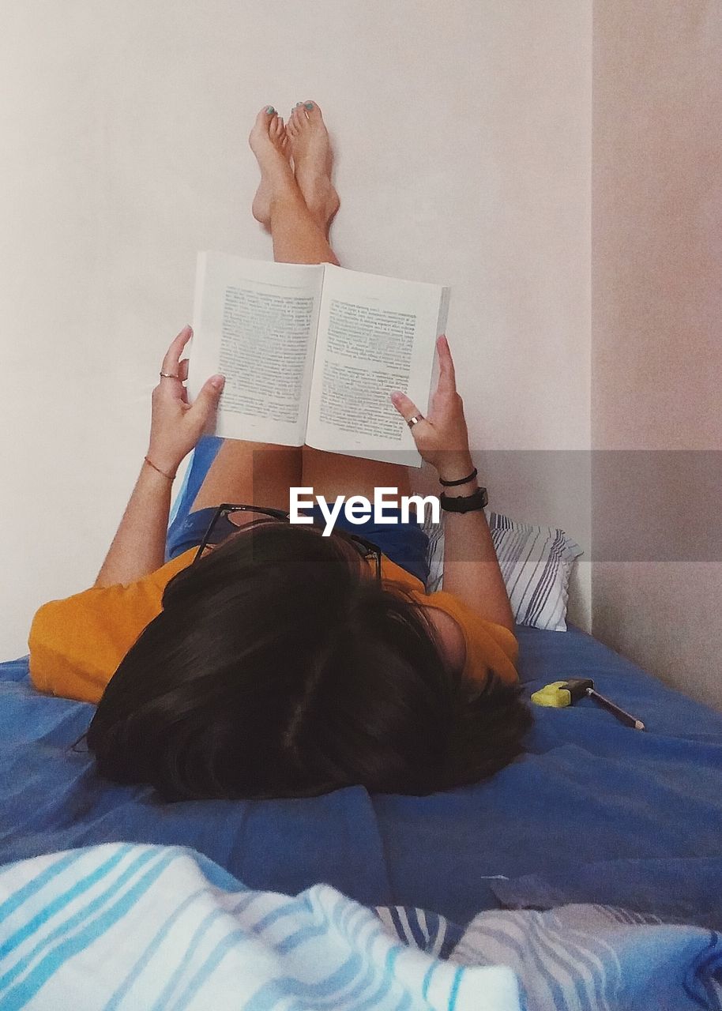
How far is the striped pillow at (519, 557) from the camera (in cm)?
137.5
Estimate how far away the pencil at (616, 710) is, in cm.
85.6
